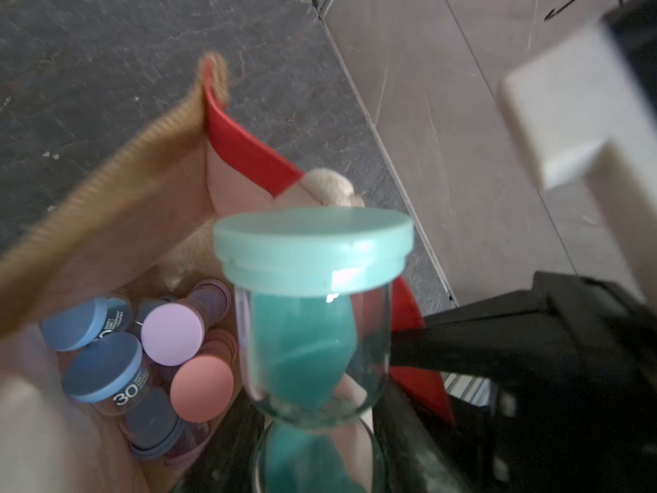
1. what is distance of point (504, 300) to the camera
0.100 meters
2. Who's farther from the camera here, point (441, 269) or point (423, 100)?
point (441, 269)
3. Looking at this photo, what's the depth of point (487, 248)?
0.535 meters
4. Which sits in front relative to the camera, point (429, 373) or point (396, 195)?
point (429, 373)
5. Depth to point (425, 262), please.
0.544 meters
6. Estimate the real-world distance between point (487, 248) and point (429, 373).
0.505 meters
7. How far from point (423, 100) is point (396, 195)?
0.169 meters
8. Now find how far point (504, 300) is from point (425, 262).
0.462 meters
